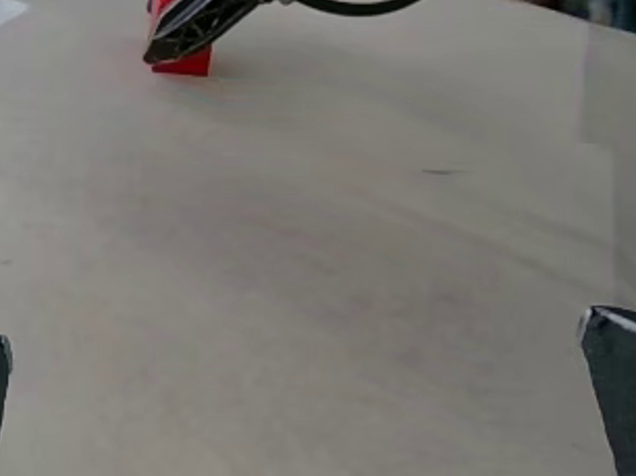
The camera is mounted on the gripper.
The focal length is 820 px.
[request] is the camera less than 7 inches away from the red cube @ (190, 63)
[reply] No.
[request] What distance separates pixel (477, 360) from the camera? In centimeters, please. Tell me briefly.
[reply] Measured from the camera, pixel (477, 360) is 30.2 centimeters away.
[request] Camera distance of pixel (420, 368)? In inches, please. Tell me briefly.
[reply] The distance between the lens and pixel (420, 368) is 11.5 inches.
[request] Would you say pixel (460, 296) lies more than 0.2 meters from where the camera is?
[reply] Yes.
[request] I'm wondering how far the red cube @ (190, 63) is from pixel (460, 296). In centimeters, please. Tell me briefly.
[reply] distance from pixel (460, 296) to the red cube @ (190, 63) is roughly 19.7 centimeters
